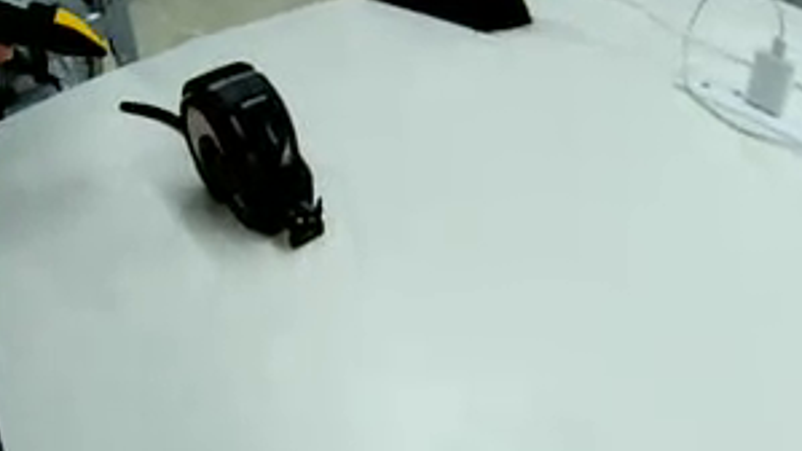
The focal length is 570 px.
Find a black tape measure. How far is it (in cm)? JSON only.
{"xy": [237, 124], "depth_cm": 30.1}
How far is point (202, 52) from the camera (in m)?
0.58
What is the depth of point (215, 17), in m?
2.87
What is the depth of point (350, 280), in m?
0.28
